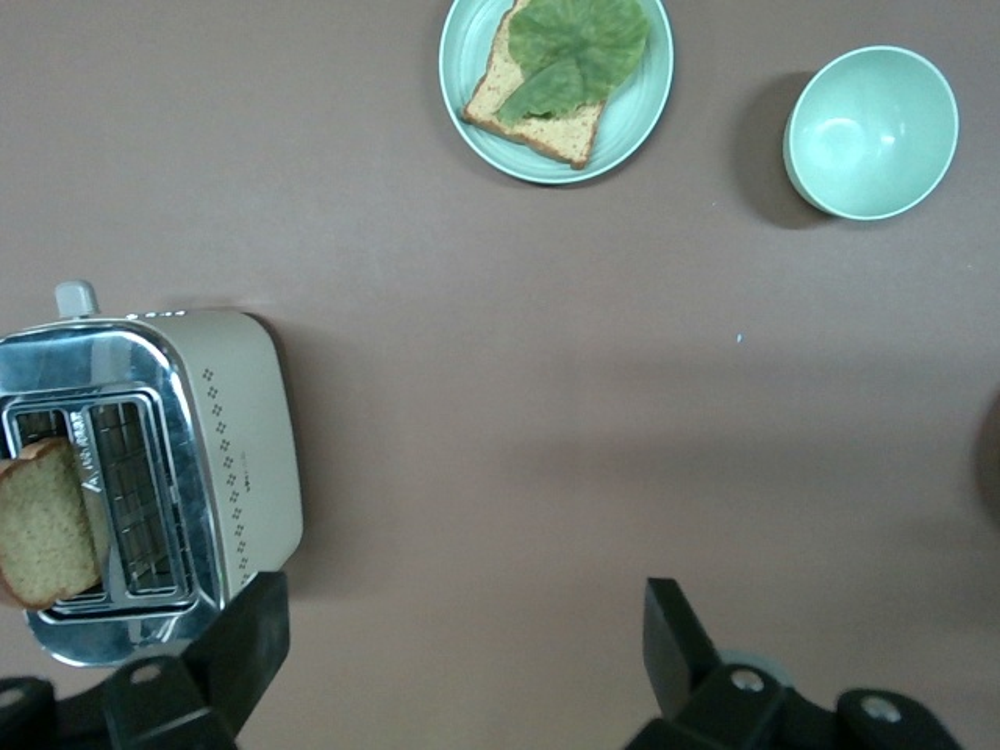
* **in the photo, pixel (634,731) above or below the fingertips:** below
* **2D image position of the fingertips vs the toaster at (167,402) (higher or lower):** lower
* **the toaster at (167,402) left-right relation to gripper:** left
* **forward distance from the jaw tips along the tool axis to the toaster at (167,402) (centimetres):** 24
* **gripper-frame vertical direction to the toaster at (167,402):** up
